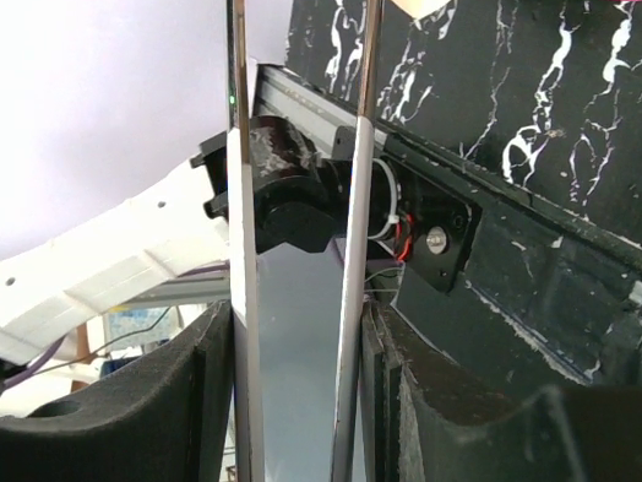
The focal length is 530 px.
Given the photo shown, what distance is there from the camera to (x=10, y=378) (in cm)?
39.1

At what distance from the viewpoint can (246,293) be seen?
13.6 cm

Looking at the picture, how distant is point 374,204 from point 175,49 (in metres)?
0.351

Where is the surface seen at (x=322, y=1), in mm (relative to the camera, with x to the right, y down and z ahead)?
(2, -237, 530)

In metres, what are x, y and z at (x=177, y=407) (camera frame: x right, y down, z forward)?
(-0.023, 0.027, 0.086)

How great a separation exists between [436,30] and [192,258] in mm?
237

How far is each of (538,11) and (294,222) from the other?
0.634ft

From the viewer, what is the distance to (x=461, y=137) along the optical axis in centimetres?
36.1

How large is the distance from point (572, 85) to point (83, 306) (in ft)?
1.125

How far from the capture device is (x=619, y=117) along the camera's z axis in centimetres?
26.0

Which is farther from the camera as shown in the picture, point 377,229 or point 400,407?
point 377,229

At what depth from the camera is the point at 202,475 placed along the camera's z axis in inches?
4.12

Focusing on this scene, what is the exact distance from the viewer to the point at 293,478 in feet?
2.119

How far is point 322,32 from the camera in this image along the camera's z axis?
0.532 meters

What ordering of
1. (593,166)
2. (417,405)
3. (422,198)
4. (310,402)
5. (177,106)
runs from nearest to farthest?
(417,405)
(593,166)
(422,198)
(310,402)
(177,106)

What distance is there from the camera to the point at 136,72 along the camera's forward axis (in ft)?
1.984

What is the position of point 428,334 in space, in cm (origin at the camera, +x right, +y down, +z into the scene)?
(8.1, 7.0, 40.0)

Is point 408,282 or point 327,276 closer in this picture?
point 408,282

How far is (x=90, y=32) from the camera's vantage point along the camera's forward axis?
0.566 m

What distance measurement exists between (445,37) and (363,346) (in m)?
0.304

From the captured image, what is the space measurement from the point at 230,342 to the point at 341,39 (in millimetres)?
424

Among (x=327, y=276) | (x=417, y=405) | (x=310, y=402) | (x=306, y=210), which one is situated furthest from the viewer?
(x=310, y=402)

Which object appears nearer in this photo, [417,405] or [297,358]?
[417,405]
